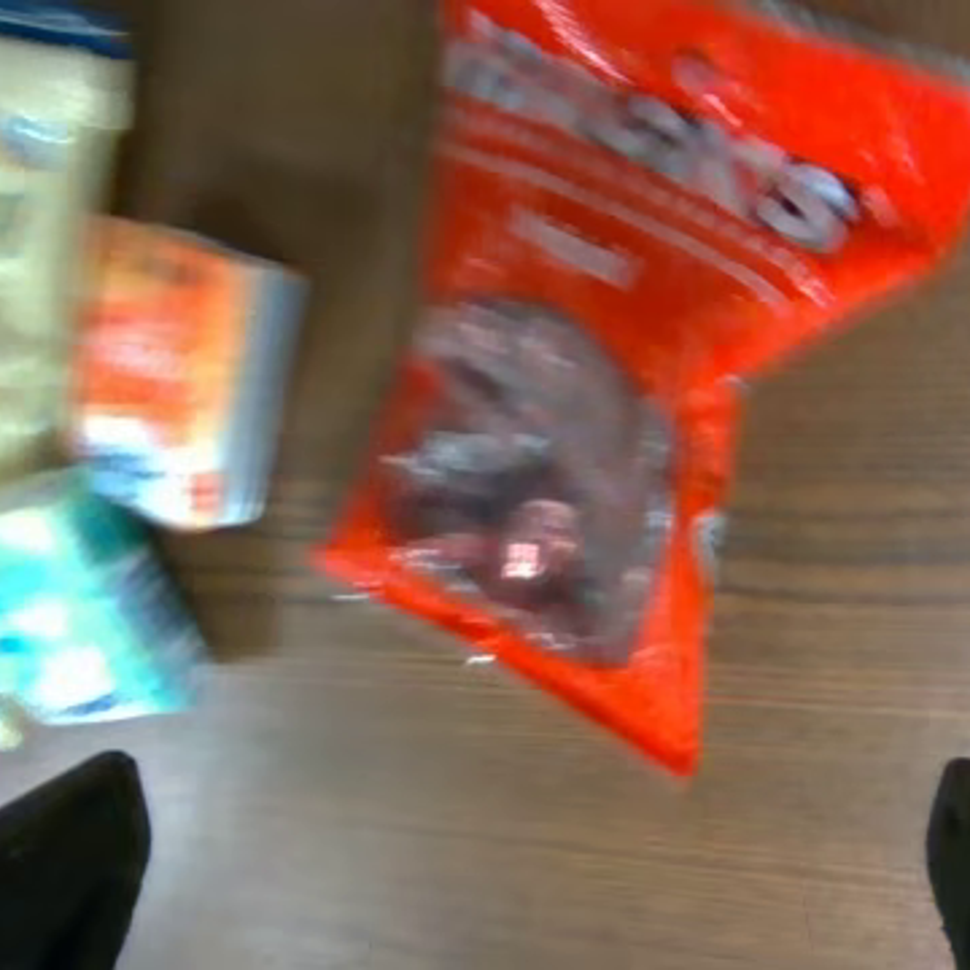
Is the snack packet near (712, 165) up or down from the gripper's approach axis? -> Up.
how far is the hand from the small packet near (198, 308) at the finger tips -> Around 17.4 centimeters.
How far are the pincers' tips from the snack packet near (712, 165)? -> Around 12.2 centimeters.
